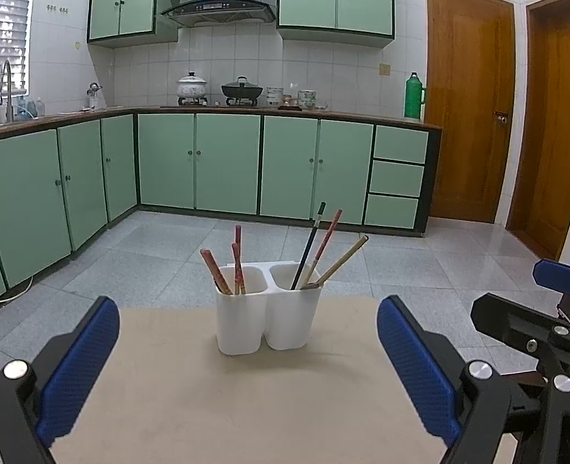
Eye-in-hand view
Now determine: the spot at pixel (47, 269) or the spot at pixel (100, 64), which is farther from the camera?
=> The spot at pixel (100, 64).
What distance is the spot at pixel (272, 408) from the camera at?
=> 1.3 feet.
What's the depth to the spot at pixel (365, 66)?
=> 7.9 feet.
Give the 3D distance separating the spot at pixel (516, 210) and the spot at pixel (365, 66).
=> 6.1 feet.
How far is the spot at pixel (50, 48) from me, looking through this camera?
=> 5.5 feet.
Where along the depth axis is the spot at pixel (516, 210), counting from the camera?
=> 8.4 feet.
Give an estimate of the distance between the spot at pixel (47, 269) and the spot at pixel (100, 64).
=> 6.2 feet.
